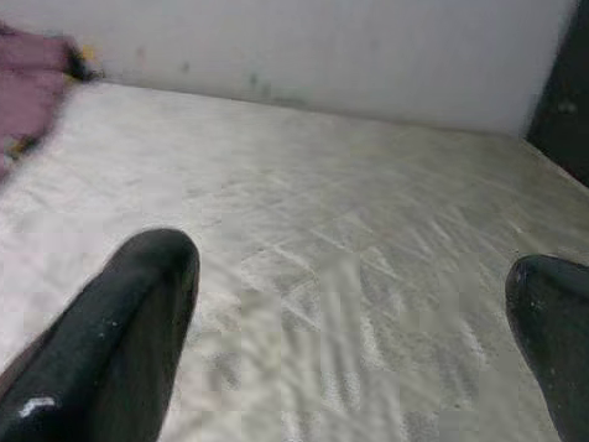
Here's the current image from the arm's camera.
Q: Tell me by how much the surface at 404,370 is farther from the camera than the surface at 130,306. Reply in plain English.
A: The offset in depth of the surface at 404,370 relative to the surface at 130,306 is 52.0 cm.
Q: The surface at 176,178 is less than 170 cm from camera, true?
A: Yes
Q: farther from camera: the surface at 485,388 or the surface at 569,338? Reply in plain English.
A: Between the surface at 485,388 and the surface at 569,338, the object deeper in the scene is the surface at 485,388.
